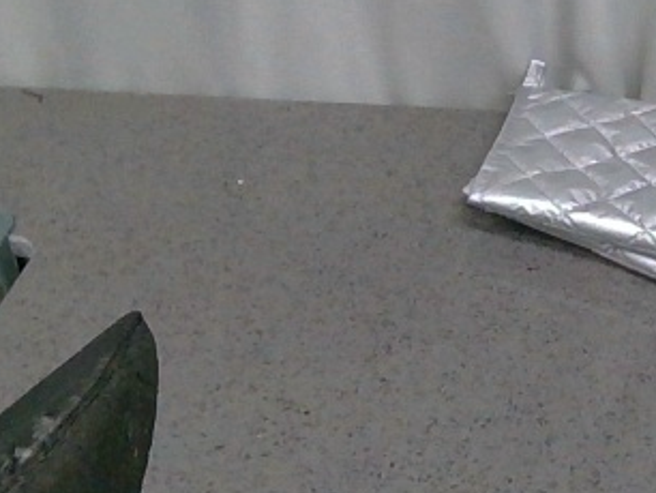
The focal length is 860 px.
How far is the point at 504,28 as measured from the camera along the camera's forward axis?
60.0 centimetres

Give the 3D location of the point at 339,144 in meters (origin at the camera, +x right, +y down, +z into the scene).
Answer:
(0.009, -0.073, 0.608)

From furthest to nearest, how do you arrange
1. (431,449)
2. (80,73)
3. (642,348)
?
(80,73) → (642,348) → (431,449)

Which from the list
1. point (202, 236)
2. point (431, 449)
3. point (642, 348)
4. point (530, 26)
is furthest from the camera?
point (530, 26)

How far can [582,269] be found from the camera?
498mm

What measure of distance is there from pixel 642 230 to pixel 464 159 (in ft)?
0.50

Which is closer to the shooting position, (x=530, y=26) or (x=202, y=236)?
(x=202, y=236)

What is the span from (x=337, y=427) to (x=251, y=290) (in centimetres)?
11.1

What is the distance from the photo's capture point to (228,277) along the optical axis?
50.4 centimetres

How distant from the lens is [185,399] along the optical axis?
17.09 inches

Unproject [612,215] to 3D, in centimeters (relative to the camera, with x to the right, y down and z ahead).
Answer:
(16.4, -1.8, 48.1)

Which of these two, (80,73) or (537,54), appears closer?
(537,54)

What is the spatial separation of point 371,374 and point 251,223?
0.475 ft

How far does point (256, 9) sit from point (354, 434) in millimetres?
338

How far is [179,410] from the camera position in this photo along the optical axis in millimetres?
429

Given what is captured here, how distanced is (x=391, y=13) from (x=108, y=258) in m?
0.26

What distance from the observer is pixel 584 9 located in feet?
1.92

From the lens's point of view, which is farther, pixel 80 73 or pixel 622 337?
pixel 80 73

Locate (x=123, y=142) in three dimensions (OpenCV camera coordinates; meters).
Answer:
(-0.143, -0.074, 0.618)

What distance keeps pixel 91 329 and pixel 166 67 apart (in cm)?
25.4

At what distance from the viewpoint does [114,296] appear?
498 mm

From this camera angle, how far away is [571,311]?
1.545 feet

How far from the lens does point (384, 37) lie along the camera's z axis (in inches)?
24.29
